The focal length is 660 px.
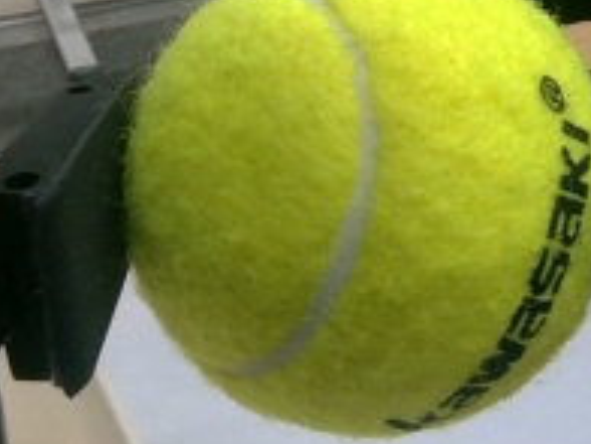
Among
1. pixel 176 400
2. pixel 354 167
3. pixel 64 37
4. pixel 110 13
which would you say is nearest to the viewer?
pixel 354 167

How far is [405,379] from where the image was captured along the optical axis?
0.07 m

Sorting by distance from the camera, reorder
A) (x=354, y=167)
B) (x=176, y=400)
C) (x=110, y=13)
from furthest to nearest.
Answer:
(x=110, y=13) → (x=176, y=400) → (x=354, y=167)

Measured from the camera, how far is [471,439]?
324mm

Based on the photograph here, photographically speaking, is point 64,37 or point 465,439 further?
point 64,37

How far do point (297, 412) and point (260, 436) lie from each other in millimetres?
250

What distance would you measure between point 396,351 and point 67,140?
47mm

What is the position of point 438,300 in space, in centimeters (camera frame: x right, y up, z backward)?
(1.3, -0.7, -6.0)

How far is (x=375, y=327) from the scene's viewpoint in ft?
0.20

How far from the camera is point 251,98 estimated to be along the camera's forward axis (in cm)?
6.1

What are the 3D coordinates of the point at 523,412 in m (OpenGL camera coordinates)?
(0.116, -0.096, -0.337)

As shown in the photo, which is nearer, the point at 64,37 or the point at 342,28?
the point at 342,28

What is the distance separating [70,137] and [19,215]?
1.4cm

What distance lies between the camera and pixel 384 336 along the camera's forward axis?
2.46 inches

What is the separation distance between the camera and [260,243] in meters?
0.06

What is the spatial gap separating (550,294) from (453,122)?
0.02 meters

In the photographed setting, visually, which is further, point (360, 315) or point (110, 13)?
point (110, 13)

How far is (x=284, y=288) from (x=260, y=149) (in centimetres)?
1.3

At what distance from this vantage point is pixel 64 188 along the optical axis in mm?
74

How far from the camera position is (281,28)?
0.203ft

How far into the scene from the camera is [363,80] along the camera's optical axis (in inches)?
2.31

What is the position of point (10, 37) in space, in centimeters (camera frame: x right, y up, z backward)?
(-69.6, 45.1, -158.7)
